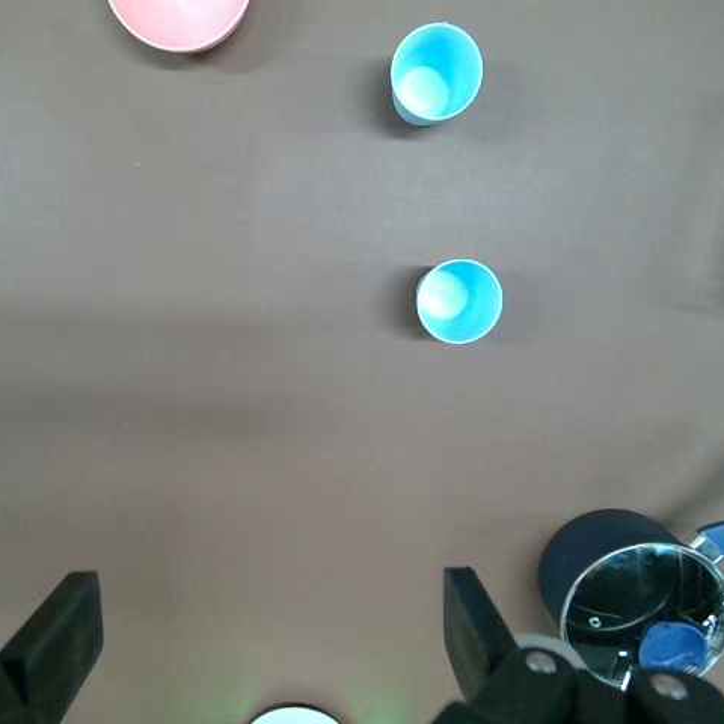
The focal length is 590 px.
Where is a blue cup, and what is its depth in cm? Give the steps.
Pixel: (438, 61)
Opposite edges: (391, 74), (481, 74)
Size in the image = 481 - 391 = 90 px
Actual size ≈ 8.0 cm
Depth = focal length × actual size / size in the image = 590 × 8.0 / 90 = 52.4 cm
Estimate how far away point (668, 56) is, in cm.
54.7
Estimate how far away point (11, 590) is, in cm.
69.9
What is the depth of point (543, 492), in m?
0.645
